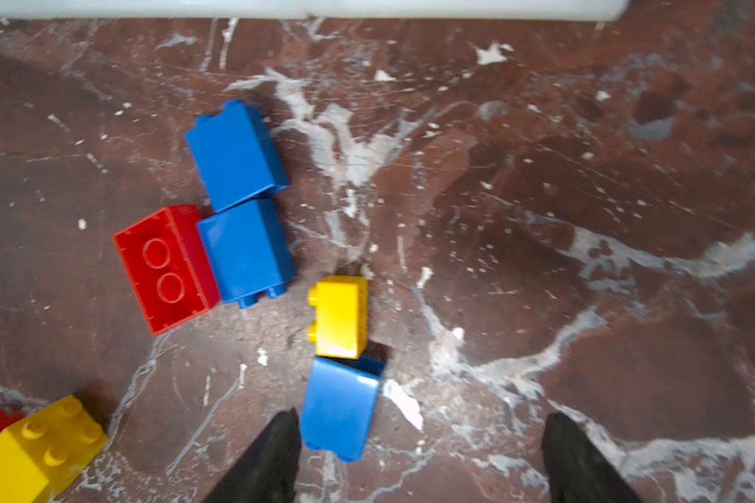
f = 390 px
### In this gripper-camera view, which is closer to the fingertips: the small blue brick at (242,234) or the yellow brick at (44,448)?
The small blue brick.

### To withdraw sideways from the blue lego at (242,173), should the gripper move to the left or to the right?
Right.

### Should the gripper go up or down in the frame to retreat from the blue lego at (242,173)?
Down.

